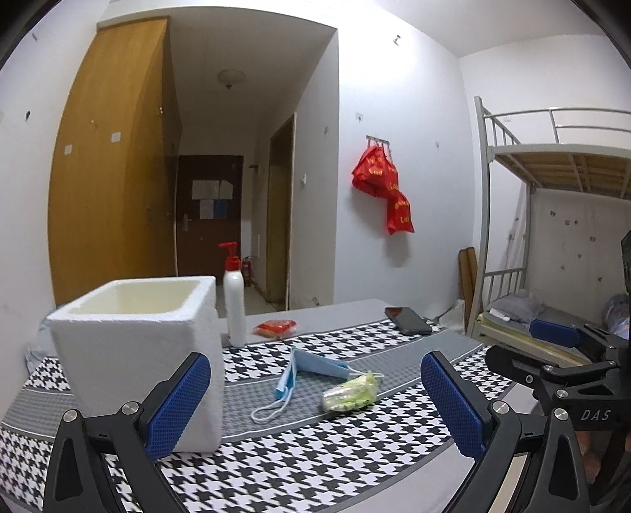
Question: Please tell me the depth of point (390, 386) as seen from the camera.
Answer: Approximately 33.7cm.

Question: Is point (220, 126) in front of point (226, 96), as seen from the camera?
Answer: Nope.

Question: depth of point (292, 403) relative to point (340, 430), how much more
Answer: Approximately 5.1cm.

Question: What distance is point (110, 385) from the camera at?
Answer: Approximately 15.6cm.

